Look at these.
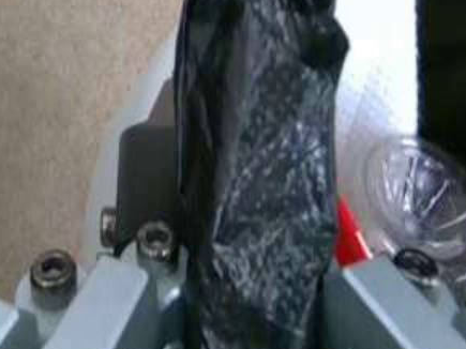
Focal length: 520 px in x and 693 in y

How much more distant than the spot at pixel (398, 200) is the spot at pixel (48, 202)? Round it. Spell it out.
Twenty-seven centimetres

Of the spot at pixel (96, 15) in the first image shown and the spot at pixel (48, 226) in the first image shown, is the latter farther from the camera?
No

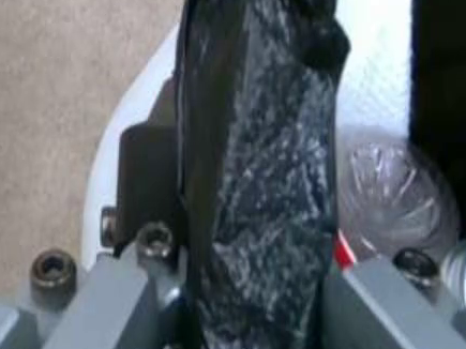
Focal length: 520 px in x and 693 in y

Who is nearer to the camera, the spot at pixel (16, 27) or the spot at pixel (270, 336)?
The spot at pixel (270, 336)

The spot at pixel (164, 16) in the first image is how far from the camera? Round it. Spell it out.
Sixty centimetres

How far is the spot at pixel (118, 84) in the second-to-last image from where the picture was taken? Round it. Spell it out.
Fifty-four centimetres

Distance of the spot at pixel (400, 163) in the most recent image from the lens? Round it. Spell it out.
Twenty-one centimetres

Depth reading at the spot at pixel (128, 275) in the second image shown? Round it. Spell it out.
Nine centimetres

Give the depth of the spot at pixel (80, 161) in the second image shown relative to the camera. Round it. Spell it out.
Fifty-seven centimetres

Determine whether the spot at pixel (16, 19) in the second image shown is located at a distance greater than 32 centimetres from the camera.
Yes

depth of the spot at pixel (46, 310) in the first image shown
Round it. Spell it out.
Nine centimetres

